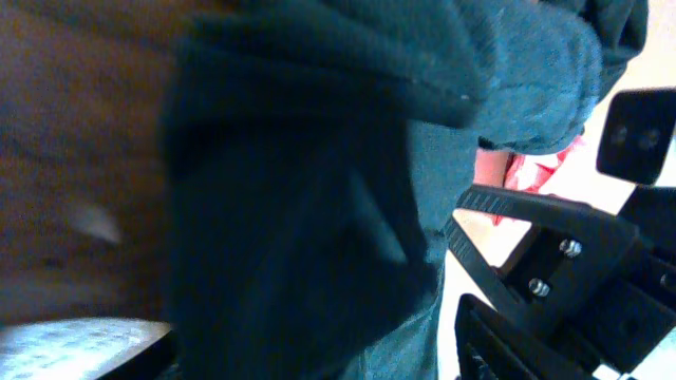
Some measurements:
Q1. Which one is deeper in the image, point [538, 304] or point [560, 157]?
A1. point [560, 157]

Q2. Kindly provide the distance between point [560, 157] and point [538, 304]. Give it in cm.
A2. 31 centimetres

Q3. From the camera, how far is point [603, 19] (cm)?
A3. 33 centimetres

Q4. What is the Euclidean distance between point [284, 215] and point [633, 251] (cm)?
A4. 13 centimetres

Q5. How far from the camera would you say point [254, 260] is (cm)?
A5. 9 centimetres

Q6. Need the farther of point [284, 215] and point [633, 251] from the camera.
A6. point [633, 251]

